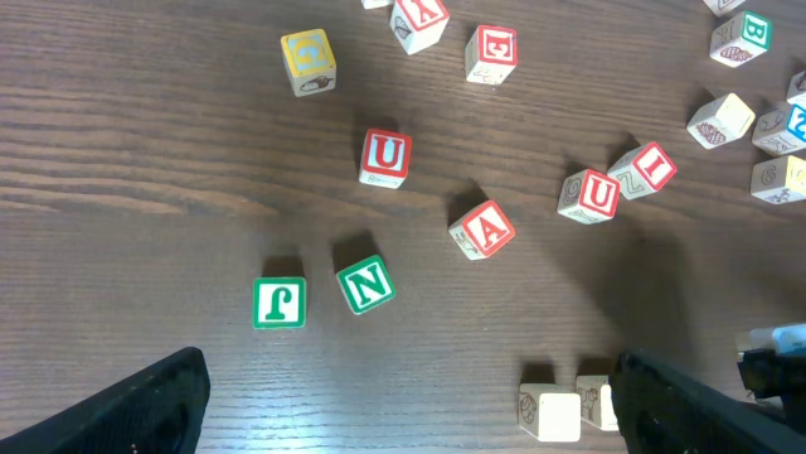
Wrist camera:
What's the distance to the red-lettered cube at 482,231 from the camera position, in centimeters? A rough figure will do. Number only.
28
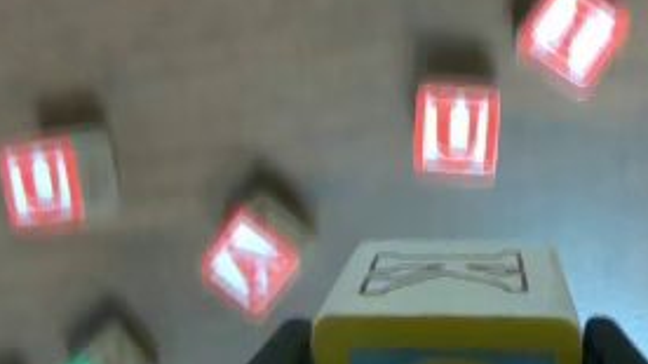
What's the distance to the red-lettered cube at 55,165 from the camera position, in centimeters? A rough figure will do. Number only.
29
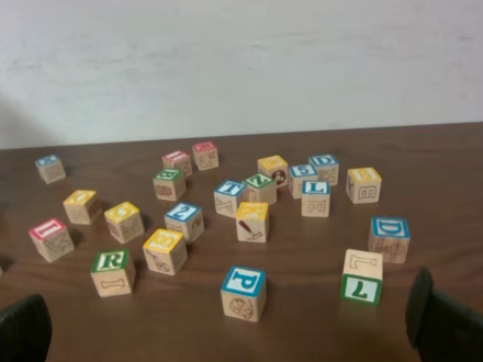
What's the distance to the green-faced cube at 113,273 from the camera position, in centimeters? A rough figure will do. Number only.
32
